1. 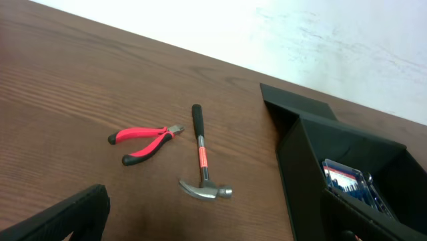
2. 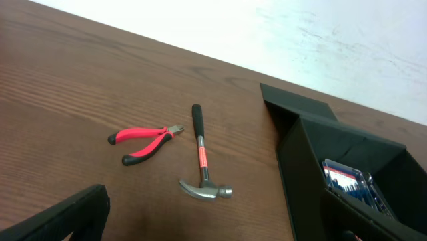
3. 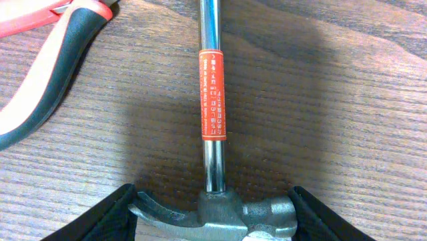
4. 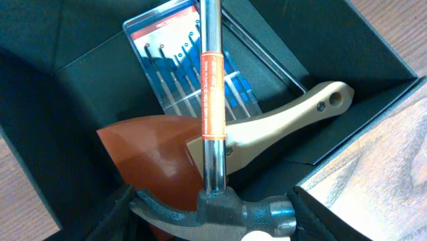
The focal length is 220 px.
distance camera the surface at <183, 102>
About 17.7cm.
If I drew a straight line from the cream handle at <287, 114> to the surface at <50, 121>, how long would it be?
About 16.2cm.
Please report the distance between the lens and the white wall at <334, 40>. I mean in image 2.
About 54.5cm.
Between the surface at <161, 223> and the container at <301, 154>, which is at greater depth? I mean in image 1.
The container at <301, 154>.
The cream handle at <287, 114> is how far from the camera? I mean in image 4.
About 15.3cm.
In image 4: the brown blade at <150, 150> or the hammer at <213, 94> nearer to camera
The hammer.
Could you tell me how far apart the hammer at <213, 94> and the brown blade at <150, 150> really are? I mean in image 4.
About 8.1cm.
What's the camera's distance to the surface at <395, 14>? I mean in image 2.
About 50.0cm.
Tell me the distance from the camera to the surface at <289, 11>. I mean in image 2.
About 51.2cm.
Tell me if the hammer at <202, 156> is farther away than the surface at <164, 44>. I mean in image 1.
No.
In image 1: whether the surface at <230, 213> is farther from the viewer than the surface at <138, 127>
No.
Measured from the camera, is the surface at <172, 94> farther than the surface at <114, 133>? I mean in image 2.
Yes.
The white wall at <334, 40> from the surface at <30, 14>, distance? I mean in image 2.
About 71.8cm.
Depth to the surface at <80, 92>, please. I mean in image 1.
About 34.3cm.
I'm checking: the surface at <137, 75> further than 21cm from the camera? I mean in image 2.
Yes.
